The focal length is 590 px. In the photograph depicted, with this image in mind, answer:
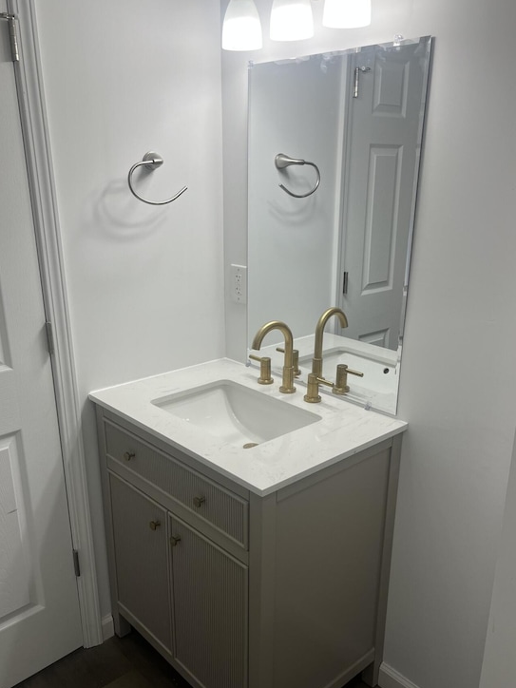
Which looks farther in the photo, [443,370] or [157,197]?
[157,197]

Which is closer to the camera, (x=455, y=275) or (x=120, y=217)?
(x=455, y=275)

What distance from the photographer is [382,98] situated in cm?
154

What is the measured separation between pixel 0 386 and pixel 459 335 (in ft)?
4.02

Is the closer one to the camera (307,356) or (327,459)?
(327,459)

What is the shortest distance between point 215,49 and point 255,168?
0.39m

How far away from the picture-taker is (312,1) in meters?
1.62

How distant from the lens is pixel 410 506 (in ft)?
5.41

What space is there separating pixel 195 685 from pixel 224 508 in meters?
0.65

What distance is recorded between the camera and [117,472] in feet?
5.93

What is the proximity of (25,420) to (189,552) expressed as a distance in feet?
2.00

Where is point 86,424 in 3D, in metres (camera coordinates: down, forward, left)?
(0.25, 1.82, 0.54)

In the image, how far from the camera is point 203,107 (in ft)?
6.25

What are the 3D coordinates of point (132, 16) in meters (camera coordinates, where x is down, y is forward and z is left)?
(-0.92, 1.70, 0.35)

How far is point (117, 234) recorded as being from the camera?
1.78 meters

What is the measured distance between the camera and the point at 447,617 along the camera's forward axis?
1.61 meters

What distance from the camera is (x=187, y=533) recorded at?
1.57 metres

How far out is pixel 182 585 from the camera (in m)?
1.63

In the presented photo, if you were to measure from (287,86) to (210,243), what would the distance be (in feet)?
1.79

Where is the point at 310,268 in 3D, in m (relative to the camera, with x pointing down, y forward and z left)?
(-0.23, 1.85, -0.16)

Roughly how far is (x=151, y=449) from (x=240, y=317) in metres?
0.63
